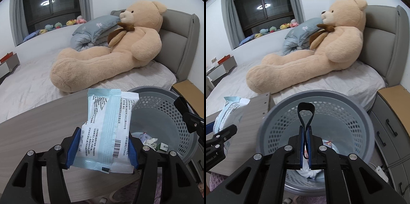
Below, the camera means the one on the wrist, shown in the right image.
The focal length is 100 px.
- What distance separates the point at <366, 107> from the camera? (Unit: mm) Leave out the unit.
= 563
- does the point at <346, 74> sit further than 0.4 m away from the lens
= yes
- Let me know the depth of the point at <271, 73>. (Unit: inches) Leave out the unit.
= 17.7
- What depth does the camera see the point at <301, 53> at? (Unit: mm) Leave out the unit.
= 718
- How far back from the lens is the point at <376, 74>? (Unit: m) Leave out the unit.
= 0.556
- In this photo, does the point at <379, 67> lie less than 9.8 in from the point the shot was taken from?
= no
